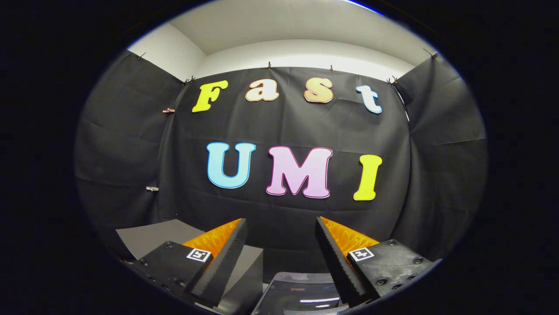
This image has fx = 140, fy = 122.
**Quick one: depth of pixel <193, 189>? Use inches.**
Maybe 32.3 inches.

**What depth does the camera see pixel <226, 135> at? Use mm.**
Its depth is about 831 millimetres.

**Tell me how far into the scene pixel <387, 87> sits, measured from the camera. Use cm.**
Pixel <387, 87> sits about 74.4 centimetres away.

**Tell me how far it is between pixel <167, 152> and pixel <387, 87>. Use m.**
I'd say 1.889 metres.

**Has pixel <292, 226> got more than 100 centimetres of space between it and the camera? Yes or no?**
No.

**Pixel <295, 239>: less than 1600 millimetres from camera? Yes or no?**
Yes.

